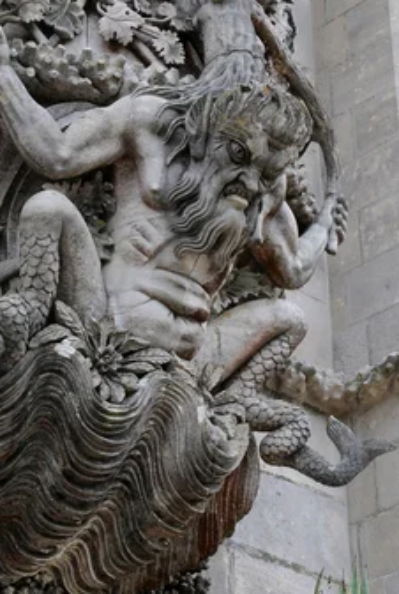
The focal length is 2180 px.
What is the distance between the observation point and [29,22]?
20.6 ft

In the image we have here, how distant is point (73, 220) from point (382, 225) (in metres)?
2.46

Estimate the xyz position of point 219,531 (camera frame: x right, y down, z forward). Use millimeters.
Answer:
(59, 680, 6334)

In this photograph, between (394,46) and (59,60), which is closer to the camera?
(59,60)

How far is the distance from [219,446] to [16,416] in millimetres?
593

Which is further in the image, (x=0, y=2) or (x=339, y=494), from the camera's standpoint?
(x=339, y=494)

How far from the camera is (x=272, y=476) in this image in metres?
7.71

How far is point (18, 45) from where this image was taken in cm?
621

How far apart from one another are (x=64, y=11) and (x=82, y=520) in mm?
1509

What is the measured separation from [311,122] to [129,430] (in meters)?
1.50

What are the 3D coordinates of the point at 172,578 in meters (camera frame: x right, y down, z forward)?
(-0.08, 0.81, 6.30)

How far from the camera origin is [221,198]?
6.14 meters

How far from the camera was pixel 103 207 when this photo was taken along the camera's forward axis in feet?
20.7

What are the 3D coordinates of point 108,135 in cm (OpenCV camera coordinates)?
(-26, -46, 618)

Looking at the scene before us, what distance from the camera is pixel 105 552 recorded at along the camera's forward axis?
599 cm

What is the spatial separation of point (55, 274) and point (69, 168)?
0.35 metres

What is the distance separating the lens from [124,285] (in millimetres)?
6164

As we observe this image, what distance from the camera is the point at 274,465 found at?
6957 millimetres

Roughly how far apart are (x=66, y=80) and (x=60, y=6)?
244mm

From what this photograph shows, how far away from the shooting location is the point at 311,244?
6774 millimetres

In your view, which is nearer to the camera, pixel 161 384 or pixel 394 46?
pixel 161 384
